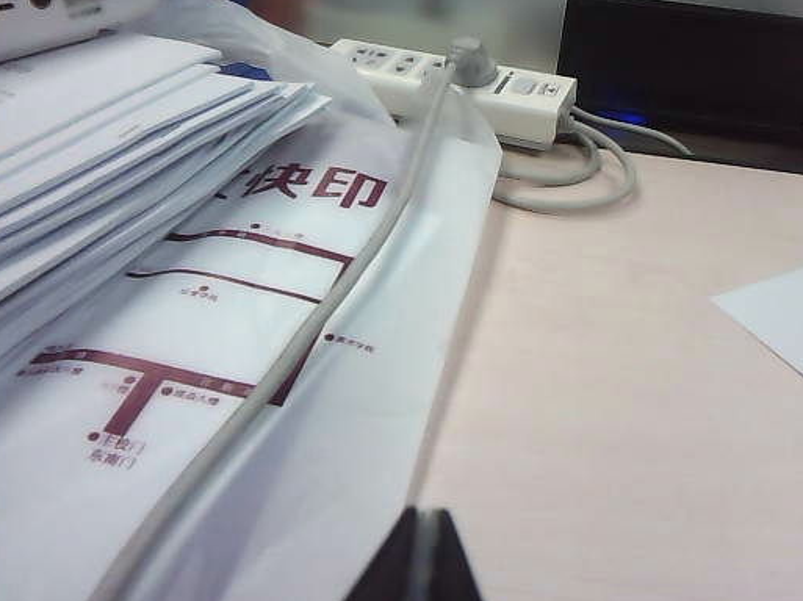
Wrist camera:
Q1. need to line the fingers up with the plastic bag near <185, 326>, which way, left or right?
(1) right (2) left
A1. (2)

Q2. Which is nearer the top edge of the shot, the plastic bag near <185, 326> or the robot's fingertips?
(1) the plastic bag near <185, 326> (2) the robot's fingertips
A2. (1)

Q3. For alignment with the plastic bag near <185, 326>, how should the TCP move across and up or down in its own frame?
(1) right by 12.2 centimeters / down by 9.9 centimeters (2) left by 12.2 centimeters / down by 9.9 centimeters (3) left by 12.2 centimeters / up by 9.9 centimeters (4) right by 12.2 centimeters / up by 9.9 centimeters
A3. (2)

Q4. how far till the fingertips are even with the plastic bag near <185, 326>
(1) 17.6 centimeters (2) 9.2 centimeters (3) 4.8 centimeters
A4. (1)

